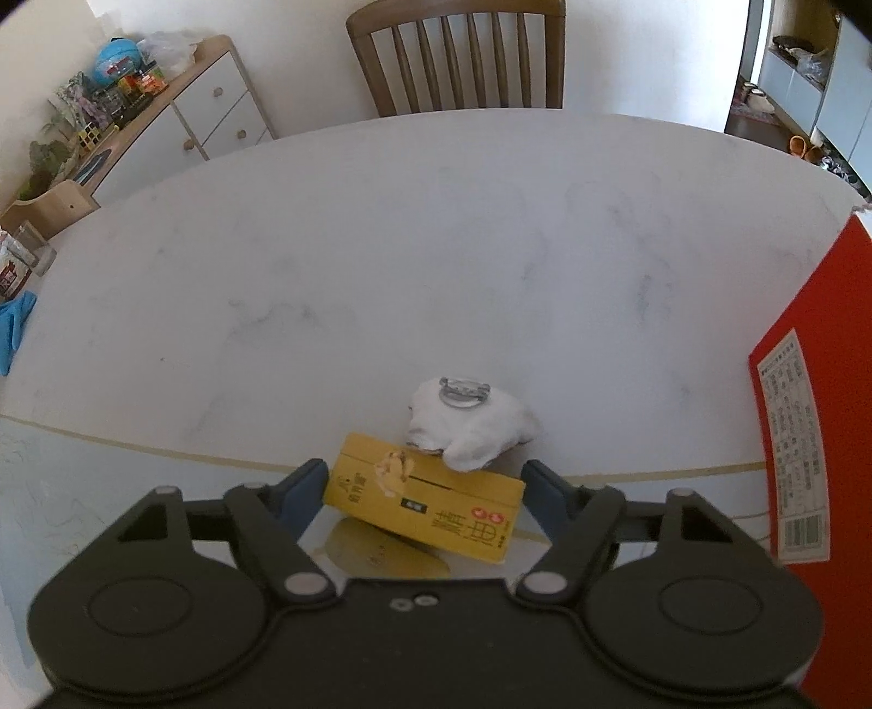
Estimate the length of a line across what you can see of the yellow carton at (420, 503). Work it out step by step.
Physical size ≈ 3.1 cm
Opposite edges: (411, 538), (434, 456)
Size in pixels = √((434 - 411)² + (538 - 456)²) = 85 px
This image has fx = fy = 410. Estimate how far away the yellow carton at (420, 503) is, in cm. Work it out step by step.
Depth = focal length · physical size / size in pixels = 410 · 3.1 / 85 = 15.0 cm
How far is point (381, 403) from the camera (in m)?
0.193
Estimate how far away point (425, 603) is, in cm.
5.5
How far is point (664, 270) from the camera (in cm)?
19.8
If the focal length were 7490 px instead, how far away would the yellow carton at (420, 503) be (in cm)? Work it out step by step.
Depth = focal length · physical size / size in pixels = 7490 · 3.1 / 85 = 273.2 cm
